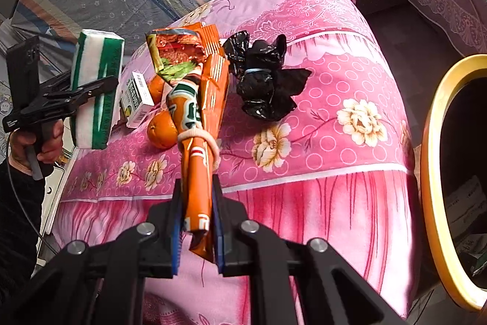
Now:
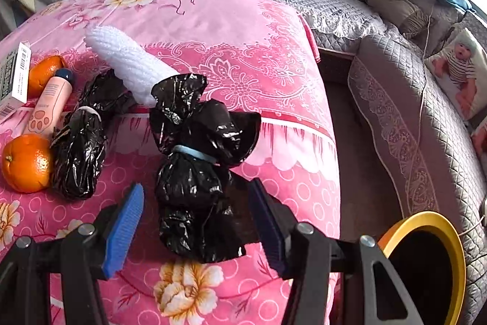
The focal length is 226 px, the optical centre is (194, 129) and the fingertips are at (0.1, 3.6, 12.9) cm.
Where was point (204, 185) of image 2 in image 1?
[261, 78]
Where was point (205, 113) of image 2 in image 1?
[253, 48]
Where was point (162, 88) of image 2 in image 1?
[226, 47]
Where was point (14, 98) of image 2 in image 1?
[145, 104]
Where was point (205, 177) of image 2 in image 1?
[261, 75]
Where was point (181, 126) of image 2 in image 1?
[245, 61]
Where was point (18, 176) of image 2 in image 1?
[162, 135]
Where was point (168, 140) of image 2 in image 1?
[240, 71]
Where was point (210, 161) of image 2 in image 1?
[264, 69]
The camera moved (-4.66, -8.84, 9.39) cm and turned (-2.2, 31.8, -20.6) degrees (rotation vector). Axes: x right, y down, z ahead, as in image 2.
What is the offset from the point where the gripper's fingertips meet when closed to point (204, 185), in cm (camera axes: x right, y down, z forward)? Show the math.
Same point in image 1: (261, 78)
Lens distortion: small
With the camera's turn undone = (261, 78) rotated by (2.2, -31.8, 20.6) degrees = (150, 74)
Shift in y = 74 - 185 = -111 px
Pixels from centre = 74 - 129 = -55 px
Depth = (focal length · move down - pixels from centre · move ahead) / shift = (226 · (-8.84) - (-55) · 9.39) / (-111) = (-1997.84 - (-516.45)) / (-111) = -1481.39 / (-111) = 13.3 cm
Right of the camera = (x - centre x) · depth / focal length = (204 - 194) · 13.3 / 226 = 0.6 cm
Down from the camera = (y - centre y) · depth / focal length = (185 - 129) · 13.3 / 226 = 3.3 cm
From the fingertips = (right, down, depth) - fingertips = (0.6, 3.3, 13.3) - (0.1, 3.6, 12.9) = (0.5, -0.3, 0.4) cm
Between the fingers? yes
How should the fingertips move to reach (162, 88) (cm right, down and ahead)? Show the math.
Same point in image 1: (226, 47)
Lens distortion: too large to triangulate
Estimated depth ≈ 15.7 cm
Right of the camera = (x - centre x) · depth / focal length = (162 - 194) · 15.7 / 226 = -2.2 cm
Down from the camera = (y - centre y) · depth / focal length = (88 - 129) · 15.7 / 226 = -2.8 cm
From the fingertips = (right, down, depth) - fingertips = (-2.2, -2.8, 15.7) - (0.1, 3.6, 12.9) = (-2.3, -6.4, 2.8) cm
Between the fingers? no
